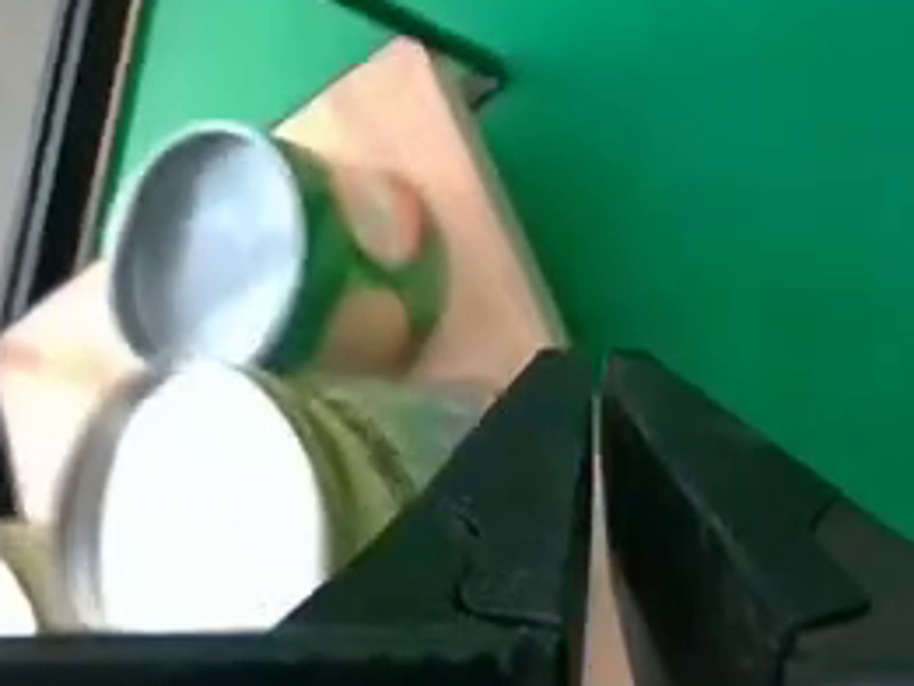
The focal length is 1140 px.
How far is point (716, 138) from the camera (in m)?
0.31
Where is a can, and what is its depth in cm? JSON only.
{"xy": [274, 243], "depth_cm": 26.1}
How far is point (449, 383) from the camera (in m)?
0.27
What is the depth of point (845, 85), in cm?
29.4
